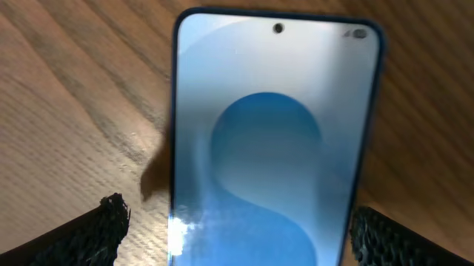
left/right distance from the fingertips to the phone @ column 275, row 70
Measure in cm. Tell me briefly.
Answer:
Estimate: 1.5 cm to the right.
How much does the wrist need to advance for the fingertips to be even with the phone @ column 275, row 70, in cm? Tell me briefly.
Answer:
Looks like 2.3 cm.
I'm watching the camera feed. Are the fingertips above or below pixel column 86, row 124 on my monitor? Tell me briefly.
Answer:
The fingertips appear below pixel column 86, row 124 in the photo.
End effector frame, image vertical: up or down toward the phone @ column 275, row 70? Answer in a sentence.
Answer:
Go up.
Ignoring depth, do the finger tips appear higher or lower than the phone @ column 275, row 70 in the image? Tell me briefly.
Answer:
The finger tips are lower in the image.
